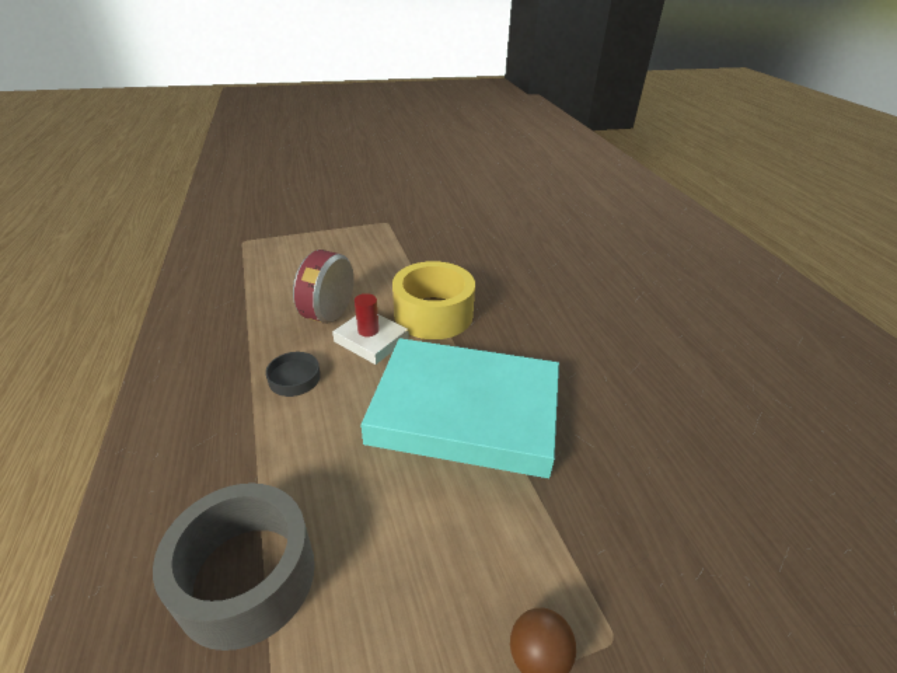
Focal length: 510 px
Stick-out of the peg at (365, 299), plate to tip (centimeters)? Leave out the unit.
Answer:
4.3
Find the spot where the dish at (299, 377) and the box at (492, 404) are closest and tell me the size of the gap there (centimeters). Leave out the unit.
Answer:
7.4
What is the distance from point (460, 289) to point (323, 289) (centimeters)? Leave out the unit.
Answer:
17.1
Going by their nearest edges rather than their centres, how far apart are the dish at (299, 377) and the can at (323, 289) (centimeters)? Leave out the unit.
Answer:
4.9
